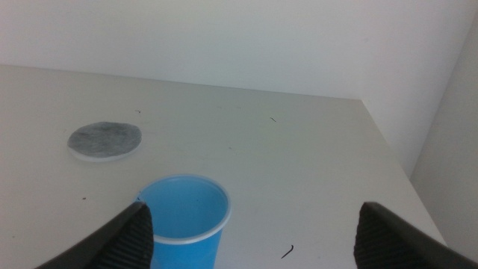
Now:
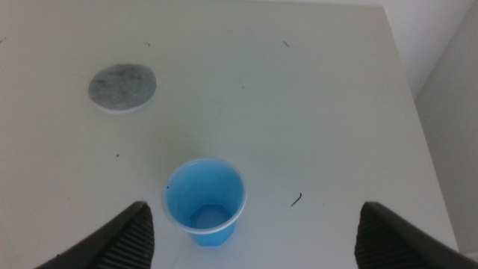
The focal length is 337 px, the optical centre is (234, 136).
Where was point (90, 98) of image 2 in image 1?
[68, 146]
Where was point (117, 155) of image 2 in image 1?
[84, 198]
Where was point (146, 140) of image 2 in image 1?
[120, 185]
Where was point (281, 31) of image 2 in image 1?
[269, 110]
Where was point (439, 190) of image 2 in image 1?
hidden
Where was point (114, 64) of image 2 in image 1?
[101, 123]
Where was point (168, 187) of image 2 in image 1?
[139, 198]
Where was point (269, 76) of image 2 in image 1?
[256, 141]
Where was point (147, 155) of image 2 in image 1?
[119, 199]
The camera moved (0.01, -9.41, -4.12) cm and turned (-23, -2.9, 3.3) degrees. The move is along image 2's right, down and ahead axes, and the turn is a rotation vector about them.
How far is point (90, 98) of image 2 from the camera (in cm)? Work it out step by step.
Same point in image 1: (68, 146)
Lens distortion: small
With the camera's turn undone = (68, 146) rotated by (23, 2.9, -3.3) degrees = (76, 16)
Disparity in y = 16 - 98 = -82 px
Pixels from centre = 16 - 136 = -120 px
Depth = (focal length · move down - pixels from centre · move ahead) / disparity = (337 · (-9.41) - (-120) · (-4.12)) / (-82) = (-3171.17 - 494.4) / (-82) = -3665.57 / (-82) = 44.7 cm
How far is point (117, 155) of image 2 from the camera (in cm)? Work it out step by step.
Same point in image 1: (84, 198)
Lens distortion: small
With the camera's turn undone = (84, 198) rotated by (23, 2.9, -3.3) degrees = (104, 69)
Disparity in y = 69 - 155 = -86 px
Pixels from centre = 69 - 136 = -67 px
Depth = (focal length · move down - pixels from centre · move ahead) / disparity = (337 · (-9.41) - (-67) · (-4.12)) / (-86) = (-3171.17 - 276.04) / (-86) = -3447.21 / (-86) = 40.1 cm
